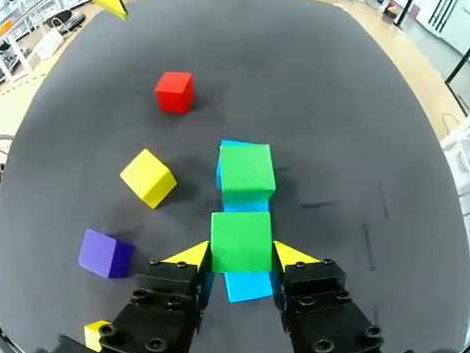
Query: With y pointing up, when moving the mouse from the yellow cube @ (147, 177) to the green cube @ (241, 235), is the vertical offset positive or negative?
Result: Negative.
Query: Is it wrong to say that the purple cube @ (105, 255) sits right of the green cube @ (241, 235) from the camera's point of view?
Result: Yes.
Query: Suppose the image is rotated so its left edge becomes the top edge. Would the green cube @ (241, 235) be above or below the yellow cube @ (147, 177)?
Result: Below.
Query: If you ran a tape measure from the lens to each object, which of the green cube @ (241, 235) or the yellow cube @ (147, 177) would give the larger reading?
Result: The yellow cube.
